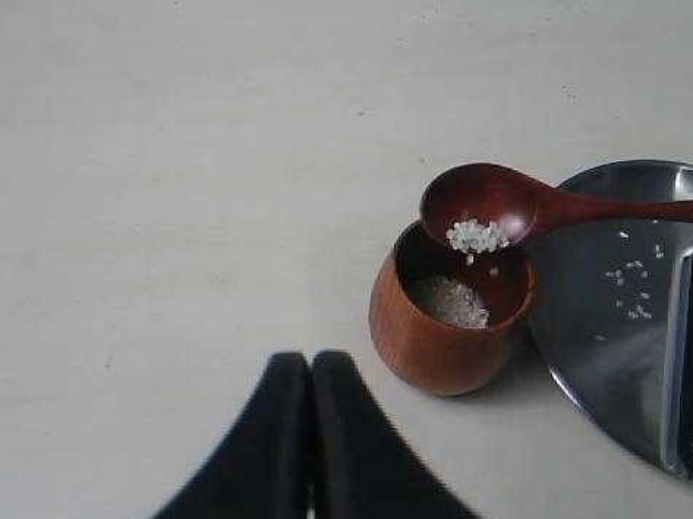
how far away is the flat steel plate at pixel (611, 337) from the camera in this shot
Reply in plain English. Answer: Maybe 42.1 centimeters.
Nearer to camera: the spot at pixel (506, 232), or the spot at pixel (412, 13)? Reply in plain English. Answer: The spot at pixel (506, 232) is nearer.
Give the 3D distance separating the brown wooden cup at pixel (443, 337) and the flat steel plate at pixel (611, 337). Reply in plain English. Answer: Roughly 13.8 centimeters.
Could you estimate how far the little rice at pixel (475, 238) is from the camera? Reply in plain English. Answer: 34.3 centimeters or so.
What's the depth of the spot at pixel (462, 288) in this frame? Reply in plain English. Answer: Close to 40.5 centimeters.
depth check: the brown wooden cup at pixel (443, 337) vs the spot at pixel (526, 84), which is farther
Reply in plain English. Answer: the spot at pixel (526, 84)
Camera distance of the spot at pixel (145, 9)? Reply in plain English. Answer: I'd say 53.1 centimeters.
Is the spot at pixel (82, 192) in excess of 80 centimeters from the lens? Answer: No
